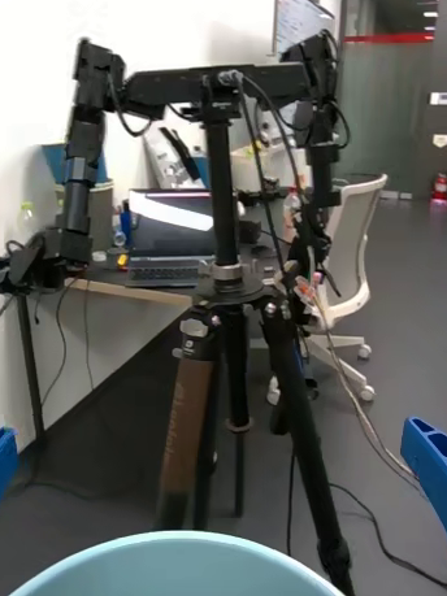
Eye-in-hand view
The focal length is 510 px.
- please estimate depth for pixel (135, 282)
- 4.9 feet
- Work out which of pixel (160, 375) and pixel (303, 133) is closer to the camera.
- pixel (303, 133)
- how far is pixel (402, 42) from pixel (11, 35) in real life
- 18.3 feet
